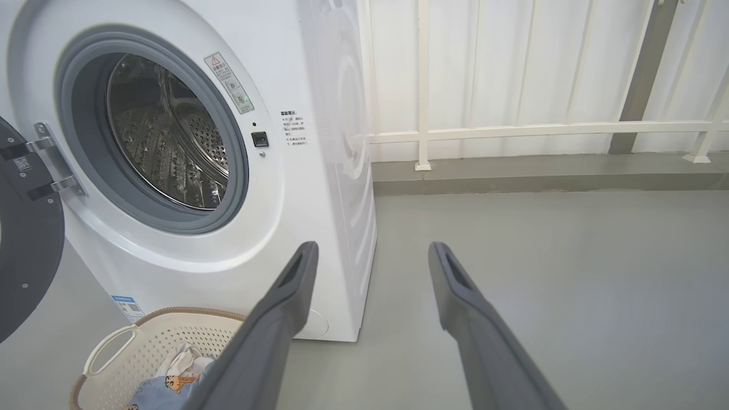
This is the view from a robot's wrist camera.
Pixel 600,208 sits 94.8 centimeters from the camera.
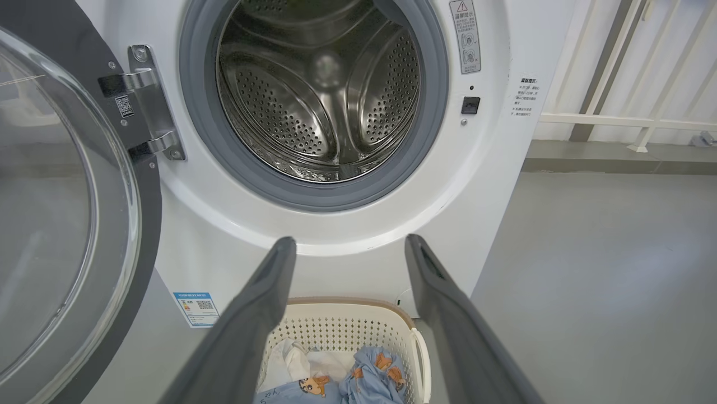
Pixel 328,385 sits 42.5 centimeters from the camera.
